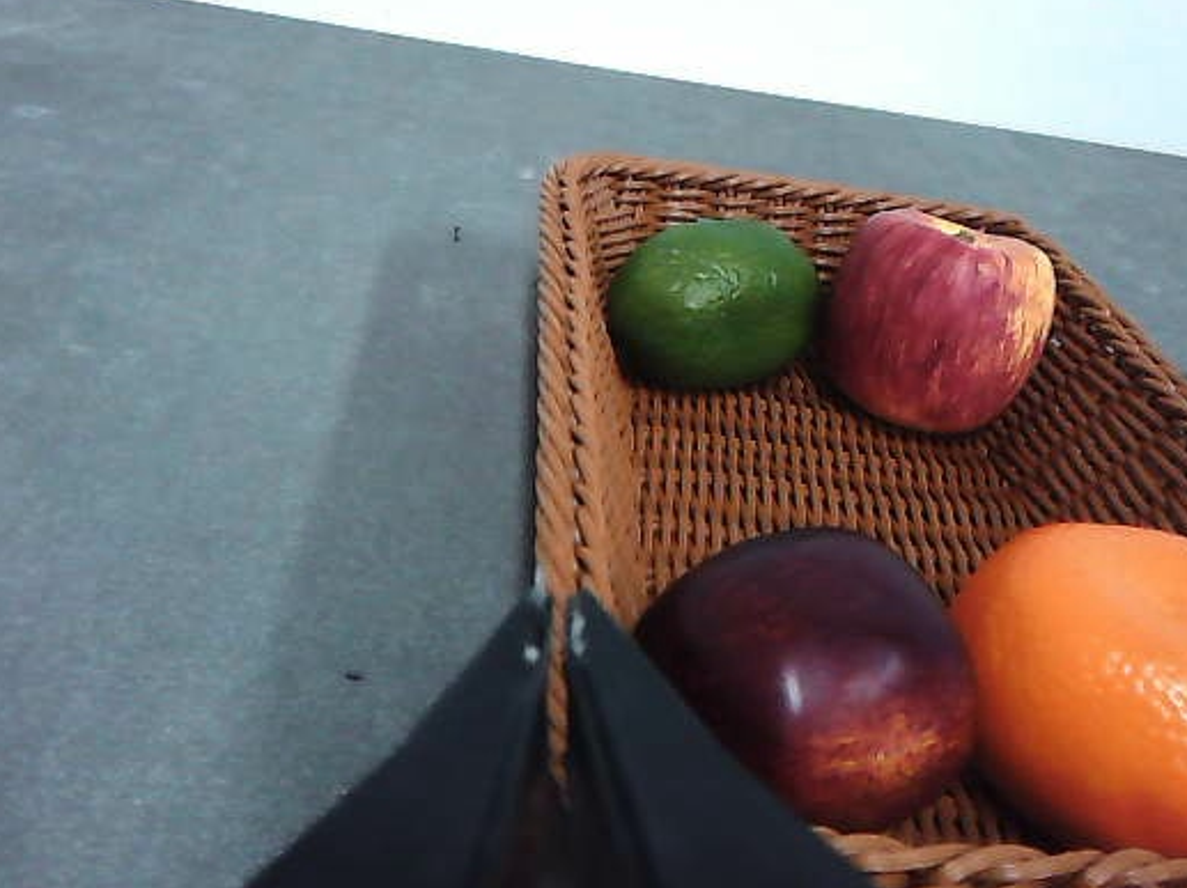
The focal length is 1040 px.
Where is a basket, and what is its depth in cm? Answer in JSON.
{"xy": [657, 478], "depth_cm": 32.2}
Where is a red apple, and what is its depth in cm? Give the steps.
Position in the image: (942, 306)
Edge pixels: (832, 295), (1041, 355)
Span in the image = sqrt((1041 - 832)**2 + (355 - 295)**2) = 217 px
Real span ~ 6.8 cm
Distance = focal length * real span / span in the image = 1040 * 6.8 / 217 = 32.6 cm
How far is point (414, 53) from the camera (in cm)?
68.0
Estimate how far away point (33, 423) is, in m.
0.315
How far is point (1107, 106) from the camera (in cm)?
73.0
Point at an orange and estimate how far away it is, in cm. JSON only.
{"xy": [1116, 639], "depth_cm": 21.1}
